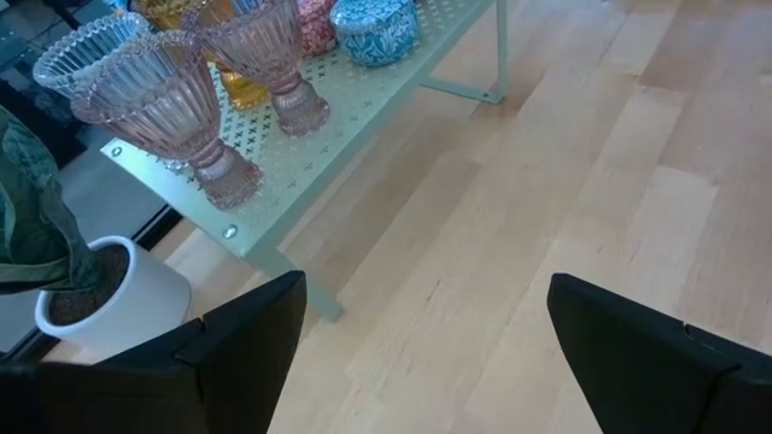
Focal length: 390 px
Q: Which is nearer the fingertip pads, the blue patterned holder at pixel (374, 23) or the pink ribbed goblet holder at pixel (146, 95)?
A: pink ribbed goblet holder
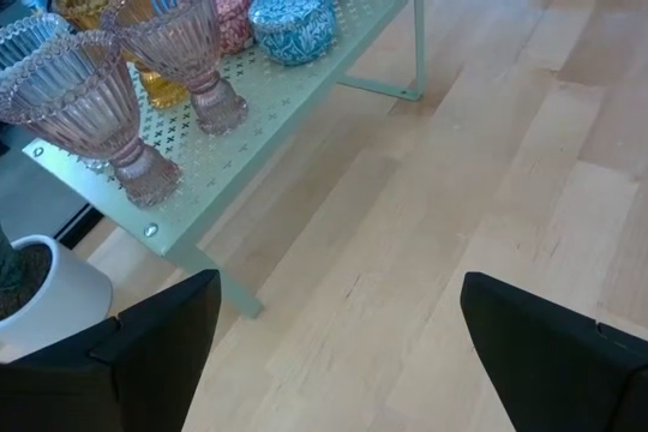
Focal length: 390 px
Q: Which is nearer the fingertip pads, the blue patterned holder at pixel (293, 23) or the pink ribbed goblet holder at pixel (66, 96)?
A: pink ribbed goblet holder
